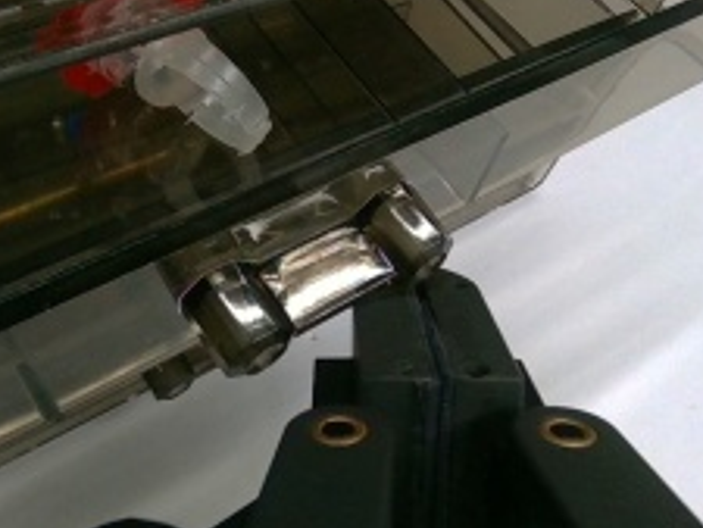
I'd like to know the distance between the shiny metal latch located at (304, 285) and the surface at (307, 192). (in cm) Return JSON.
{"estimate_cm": 1.1}

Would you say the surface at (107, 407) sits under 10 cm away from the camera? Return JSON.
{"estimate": false}

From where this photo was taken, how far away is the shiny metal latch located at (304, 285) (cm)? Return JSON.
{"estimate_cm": 8.2}

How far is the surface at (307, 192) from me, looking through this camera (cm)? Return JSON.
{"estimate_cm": 8.0}

